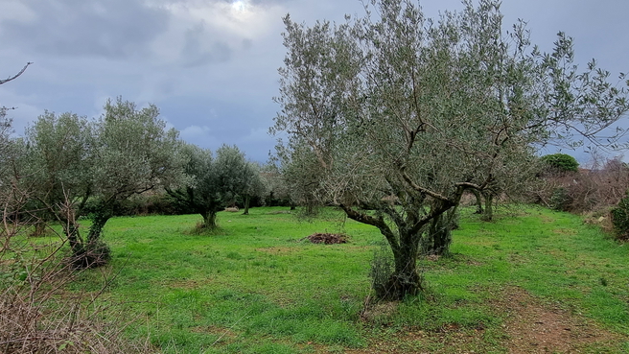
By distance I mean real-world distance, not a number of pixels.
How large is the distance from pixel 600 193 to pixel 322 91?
2464cm

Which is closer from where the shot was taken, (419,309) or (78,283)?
(419,309)

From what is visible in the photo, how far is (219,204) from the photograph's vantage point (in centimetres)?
1871

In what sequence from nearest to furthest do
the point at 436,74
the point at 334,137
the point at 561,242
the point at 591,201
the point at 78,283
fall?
the point at 436,74 < the point at 334,137 < the point at 78,283 < the point at 561,242 < the point at 591,201

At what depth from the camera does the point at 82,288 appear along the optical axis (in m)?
3.44

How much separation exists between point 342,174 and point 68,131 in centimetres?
944

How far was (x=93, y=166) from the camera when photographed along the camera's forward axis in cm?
1068

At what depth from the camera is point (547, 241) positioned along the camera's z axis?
1471cm

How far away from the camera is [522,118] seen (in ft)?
16.0

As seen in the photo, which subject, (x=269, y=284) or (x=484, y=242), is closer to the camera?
(x=269, y=284)

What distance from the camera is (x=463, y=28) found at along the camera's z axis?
6106 millimetres

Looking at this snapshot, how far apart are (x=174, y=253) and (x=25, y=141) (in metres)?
5.64

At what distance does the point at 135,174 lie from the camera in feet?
35.4

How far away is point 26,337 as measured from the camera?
2.05 m

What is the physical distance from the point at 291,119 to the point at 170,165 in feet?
20.8

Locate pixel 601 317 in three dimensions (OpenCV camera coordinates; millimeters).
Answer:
(4895, 2390, 6243)

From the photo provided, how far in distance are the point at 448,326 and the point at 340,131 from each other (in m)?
3.78

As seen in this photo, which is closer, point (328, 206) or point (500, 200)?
point (500, 200)

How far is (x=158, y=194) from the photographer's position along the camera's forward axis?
1423cm

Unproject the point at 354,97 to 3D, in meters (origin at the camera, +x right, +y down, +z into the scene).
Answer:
(0.68, -1.33, 6.54)

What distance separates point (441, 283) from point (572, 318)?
2.63 metres

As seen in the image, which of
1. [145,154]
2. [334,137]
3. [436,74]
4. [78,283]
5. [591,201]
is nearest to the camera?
[436,74]

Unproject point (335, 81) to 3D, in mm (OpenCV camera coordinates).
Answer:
(387, -1741, 7103)
